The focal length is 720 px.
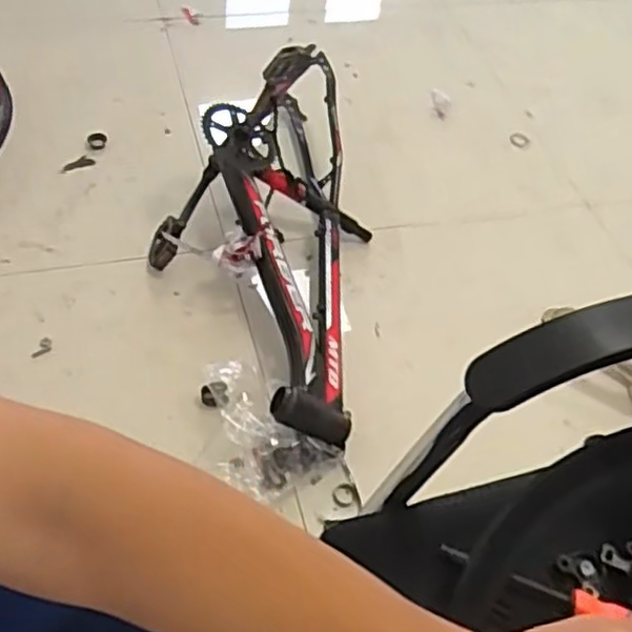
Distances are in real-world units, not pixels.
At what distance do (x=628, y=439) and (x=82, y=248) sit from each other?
1038mm

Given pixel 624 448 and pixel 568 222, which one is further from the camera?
pixel 568 222

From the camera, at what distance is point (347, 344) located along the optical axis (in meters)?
1.317

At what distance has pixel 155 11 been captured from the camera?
1996mm

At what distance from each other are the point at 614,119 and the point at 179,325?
1.182 metres

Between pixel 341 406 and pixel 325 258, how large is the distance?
0.288 metres

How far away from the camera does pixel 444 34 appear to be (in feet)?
6.129

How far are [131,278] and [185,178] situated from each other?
27.4 cm

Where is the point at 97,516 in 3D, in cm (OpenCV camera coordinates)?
(-8.6, 7.7, 28.1)

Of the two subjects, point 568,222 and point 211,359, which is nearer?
point 211,359

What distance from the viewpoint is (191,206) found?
1266mm

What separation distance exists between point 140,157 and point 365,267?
0.541 m

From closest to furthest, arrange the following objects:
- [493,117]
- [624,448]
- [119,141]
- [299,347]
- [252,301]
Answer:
[624,448]
[299,347]
[252,301]
[119,141]
[493,117]

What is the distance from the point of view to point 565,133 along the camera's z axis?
1713mm

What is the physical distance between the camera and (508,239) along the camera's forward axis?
149.5 centimetres

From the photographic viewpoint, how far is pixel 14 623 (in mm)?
465

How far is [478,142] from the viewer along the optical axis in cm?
170.4

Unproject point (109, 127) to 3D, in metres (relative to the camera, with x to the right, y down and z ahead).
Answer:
(-0.464, -0.425, 1.536)

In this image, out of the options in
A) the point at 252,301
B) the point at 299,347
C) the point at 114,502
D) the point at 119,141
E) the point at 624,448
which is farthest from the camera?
the point at 119,141

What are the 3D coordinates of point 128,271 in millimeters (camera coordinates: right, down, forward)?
(-350, -85, 1304)

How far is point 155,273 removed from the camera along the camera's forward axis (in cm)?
130.7

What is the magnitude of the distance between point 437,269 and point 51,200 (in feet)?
2.608
